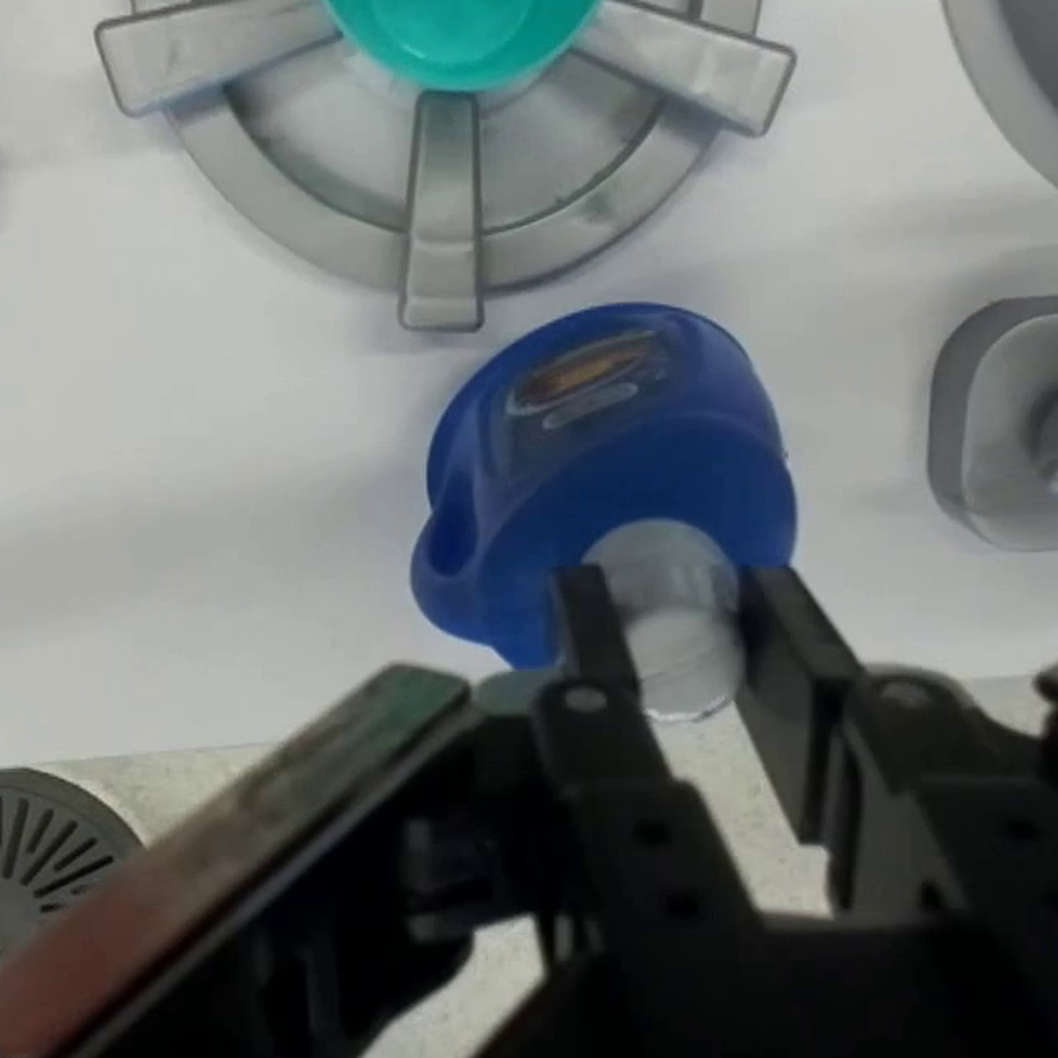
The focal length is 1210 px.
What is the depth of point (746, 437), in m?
0.194
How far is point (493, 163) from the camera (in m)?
0.264
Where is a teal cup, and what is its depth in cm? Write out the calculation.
Position in the image: (464, 7)
Edge pixels: (332, 13), (592, 13)
Size in the image = 592 - 332 = 260 px
Actual size ≈ 4.3 cm
Distance from the camera = focal length × actual size / size in the image = 1210 × 4.3 / 260 = 20.0 cm
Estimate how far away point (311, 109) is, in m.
0.260
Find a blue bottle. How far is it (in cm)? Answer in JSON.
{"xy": [610, 467], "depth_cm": 19.0}
